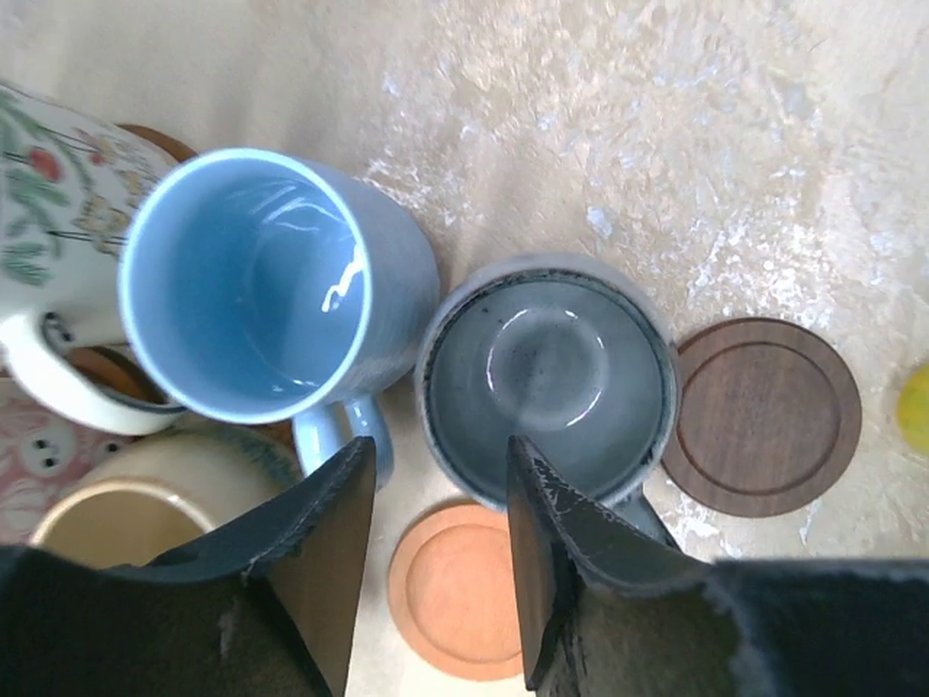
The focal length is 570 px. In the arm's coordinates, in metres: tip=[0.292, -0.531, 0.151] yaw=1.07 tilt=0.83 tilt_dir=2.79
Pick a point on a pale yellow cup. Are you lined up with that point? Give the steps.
Pale yellow cup: at (176, 485)
Going straight down, the gripper lands at: (487, 407)
Error right in the picture ≈ -0.100 m
Error up in the picture ≈ -0.022 m
Picture right, in the arm's axes = (cos(yaw), sin(yaw)) = (cos(1.07), sin(1.07)) = (0.480, 0.877)
Picture up, in the arm's axes = (-sin(yaw), cos(yaw)) = (-0.877, 0.480)
Move = error right × picture right + error up × picture up = -0.100 × (0.480, 0.877) + (-0.022) × (-0.877, 0.480) = (-0.029, -0.098) m
Target = tip + move = (0.292, -0.531) + (-0.029, -0.098) = (0.263, -0.629) m
Distance to move = √((-0.029)² + (-0.098)²) = 0.102 m
Lined up (within 0.02 m)? 0.102 ≥ 0.02, so no
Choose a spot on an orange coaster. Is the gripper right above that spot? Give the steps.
Orange coaster: at (450, 577)
Going straight down, the gripper lands at: (487, 407)
Error right in the picture ≈ -0.021 m
Error up in the picture ≈ -0.086 m
Picture right, in the arm's axes = (cos(yaw), sin(yaw)) = (cos(1.07), sin(1.07)) = (0.480, 0.877)
Picture up, in the arm's axes = (-sin(yaw), cos(yaw)) = (-0.877, 0.480)
Move = error right × picture right + error up × picture up = -0.021 × (0.480, 0.877) + (-0.086) × (-0.877, 0.480) = (0.065, -0.060) m
Target = tip + move = (0.292, -0.531) + (0.065, -0.060) = (0.357, -0.591) m
Distance to move = √(0.065² + (-0.060)²) = 0.088 m
Lined up (within 0.02 m)? 0.088 ≥ 0.02, so no
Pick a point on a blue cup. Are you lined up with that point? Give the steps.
Blue cup: at (279, 283)
Going straight down, the gripper lands at: (487, 407)
Error right in the picture ≈ -0.101 m
Error up in the picture ≈ 0.056 m
Picture right, in the arm's axes = (cos(yaw), sin(yaw)) = (cos(1.07), sin(1.07)) = (0.480, 0.877)
Picture up, in the arm's axes = (-sin(yaw), cos(yaw)) = (-0.877, 0.480)
Move = error right × picture right + error up × picture up = -0.101 × (0.480, 0.877) + 0.056 × (-0.877, 0.480) = (-0.098, -0.062) m
Target = tip + move = (0.292, -0.531) + (-0.098, -0.062) = (0.194, -0.593) m
Distance to move = √((-0.098)² + (-0.062)²) = 0.116 m
Lined up (within 0.02 m)? 0.116 ≥ 0.02, so no
